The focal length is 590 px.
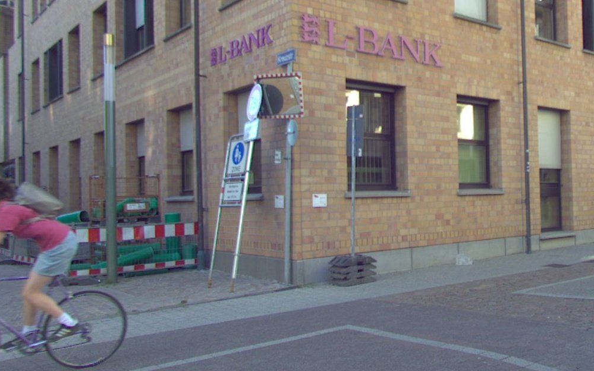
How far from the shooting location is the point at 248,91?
470 inches

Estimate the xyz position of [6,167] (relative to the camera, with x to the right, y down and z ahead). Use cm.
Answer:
(-1524, -93, 3462)

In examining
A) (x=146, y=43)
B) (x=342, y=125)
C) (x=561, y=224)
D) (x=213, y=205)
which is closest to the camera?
(x=342, y=125)

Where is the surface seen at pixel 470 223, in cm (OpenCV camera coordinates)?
(373, 80, 1242)

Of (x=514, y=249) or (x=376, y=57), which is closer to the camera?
(x=376, y=57)

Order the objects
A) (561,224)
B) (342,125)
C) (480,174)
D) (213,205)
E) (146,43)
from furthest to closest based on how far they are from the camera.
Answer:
(146,43), (561,224), (480,174), (213,205), (342,125)

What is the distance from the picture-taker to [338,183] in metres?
10.5

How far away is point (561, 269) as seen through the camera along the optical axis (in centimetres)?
1146

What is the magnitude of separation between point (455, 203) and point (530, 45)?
15.4 feet

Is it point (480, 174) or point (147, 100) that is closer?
point (480, 174)

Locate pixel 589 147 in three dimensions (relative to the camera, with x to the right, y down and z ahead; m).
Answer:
(7.95, -1.00, 15.19)

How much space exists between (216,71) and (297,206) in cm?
393

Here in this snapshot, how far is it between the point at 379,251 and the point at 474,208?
2.87 metres

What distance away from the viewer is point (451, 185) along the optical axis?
1215cm

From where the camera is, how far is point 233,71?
39.0 feet

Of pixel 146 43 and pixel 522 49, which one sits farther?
pixel 146 43

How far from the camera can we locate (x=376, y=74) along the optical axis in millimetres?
11094

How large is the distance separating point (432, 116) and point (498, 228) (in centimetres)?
312

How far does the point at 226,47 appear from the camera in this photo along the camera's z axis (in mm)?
12099

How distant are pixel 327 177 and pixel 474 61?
4779 mm

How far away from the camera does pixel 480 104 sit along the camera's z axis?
43.3 feet

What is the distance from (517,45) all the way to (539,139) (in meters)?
2.32

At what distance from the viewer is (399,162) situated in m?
11.7
